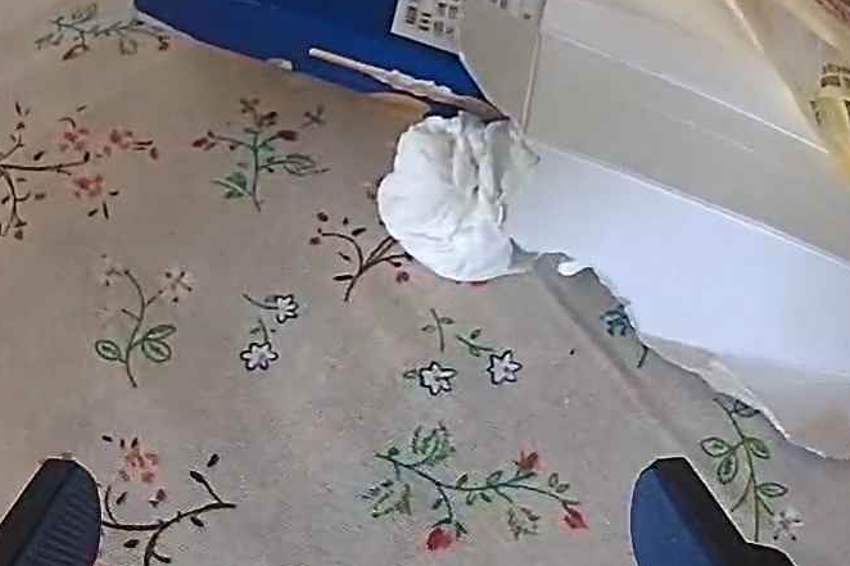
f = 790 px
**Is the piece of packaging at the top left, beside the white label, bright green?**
No, the packaging beside the white label is blue.

**how wide would u say the crumpled white tissue seen at <456, 198> is
A rough figure will do.**
3 cm

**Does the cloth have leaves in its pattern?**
Yes, it does.

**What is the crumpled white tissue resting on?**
The flower-patterned cloth

